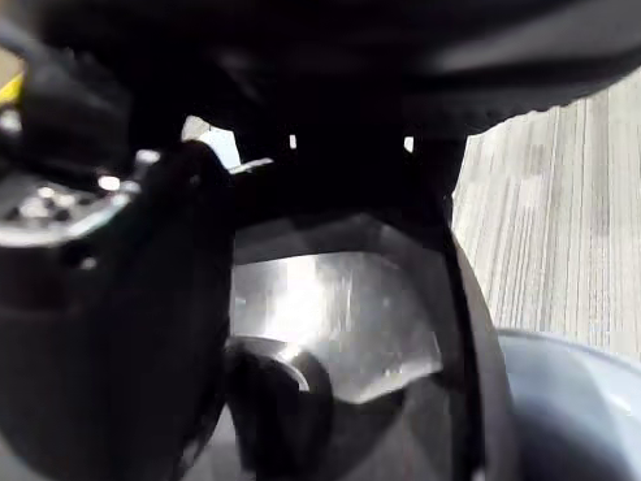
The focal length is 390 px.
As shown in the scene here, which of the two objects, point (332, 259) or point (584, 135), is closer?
point (332, 259)

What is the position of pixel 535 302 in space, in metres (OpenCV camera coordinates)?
(0.359, 0.104, 0.649)

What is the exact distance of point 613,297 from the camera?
0.591 metres

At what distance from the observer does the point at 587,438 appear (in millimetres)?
102

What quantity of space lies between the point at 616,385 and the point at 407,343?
0.066 metres

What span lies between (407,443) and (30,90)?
8.3 centimetres

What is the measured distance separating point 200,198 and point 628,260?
0.744m

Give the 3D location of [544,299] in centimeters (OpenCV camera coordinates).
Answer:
(37.2, 9.9, 64.5)

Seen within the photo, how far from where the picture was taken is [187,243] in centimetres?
5.8

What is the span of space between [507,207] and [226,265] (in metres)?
0.806

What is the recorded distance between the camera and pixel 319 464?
0.081 m

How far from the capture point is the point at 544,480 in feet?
0.332

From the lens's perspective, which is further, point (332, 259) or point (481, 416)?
point (332, 259)

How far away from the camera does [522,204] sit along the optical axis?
2.493 feet

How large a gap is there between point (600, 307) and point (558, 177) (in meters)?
0.275

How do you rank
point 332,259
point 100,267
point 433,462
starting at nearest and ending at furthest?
point 100,267 < point 433,462 < point 332,259

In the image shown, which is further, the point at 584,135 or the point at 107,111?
the point at 584,135

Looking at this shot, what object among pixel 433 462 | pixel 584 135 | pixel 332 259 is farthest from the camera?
pixel 584 135

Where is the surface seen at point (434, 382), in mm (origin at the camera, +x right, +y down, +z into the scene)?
(23, 28, 77)

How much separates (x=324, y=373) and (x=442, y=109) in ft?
0.198

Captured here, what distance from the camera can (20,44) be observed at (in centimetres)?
5.4

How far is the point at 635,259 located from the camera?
1.974ft

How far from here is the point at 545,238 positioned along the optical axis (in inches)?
27.49
